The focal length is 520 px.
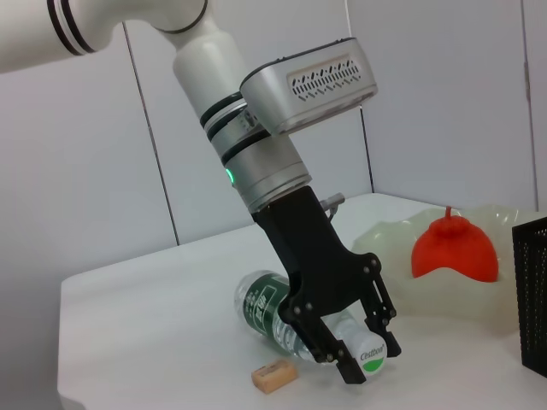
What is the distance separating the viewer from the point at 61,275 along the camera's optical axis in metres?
0.858

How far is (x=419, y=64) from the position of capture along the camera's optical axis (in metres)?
0.822

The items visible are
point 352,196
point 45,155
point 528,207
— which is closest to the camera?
point 528,207

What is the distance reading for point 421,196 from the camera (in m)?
0.904

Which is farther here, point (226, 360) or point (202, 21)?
point (226, 360)

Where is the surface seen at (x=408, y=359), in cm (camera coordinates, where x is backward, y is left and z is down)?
(-43.2, -10.7, 12.7)

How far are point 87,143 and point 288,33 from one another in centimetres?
39.8

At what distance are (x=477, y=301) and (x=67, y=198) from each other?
65.5 cm

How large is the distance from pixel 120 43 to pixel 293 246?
0.620 m

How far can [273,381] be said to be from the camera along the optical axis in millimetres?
421

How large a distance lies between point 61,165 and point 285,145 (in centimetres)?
58.0

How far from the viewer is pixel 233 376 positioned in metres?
0.455

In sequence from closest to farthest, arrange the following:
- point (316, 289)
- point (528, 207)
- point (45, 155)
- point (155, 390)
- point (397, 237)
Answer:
point (316, 289) → point (155, 390) → point (397, 237) → point (528, 207) → point (45, 155)

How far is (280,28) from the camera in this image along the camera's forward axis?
0.928m

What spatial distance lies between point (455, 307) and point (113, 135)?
62.0 centimetres

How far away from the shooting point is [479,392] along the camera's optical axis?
14.73 inches

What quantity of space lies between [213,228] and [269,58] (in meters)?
0.324

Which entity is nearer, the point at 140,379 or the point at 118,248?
the point at 140,379

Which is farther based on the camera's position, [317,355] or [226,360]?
[226,360]

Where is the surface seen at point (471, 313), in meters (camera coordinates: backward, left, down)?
(-0.472, -0.174, 0.097)

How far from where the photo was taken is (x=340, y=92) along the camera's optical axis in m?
0.337

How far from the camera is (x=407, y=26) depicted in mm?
823

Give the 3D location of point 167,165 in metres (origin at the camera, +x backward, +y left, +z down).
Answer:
(-0.903, 0.195, -0.071)
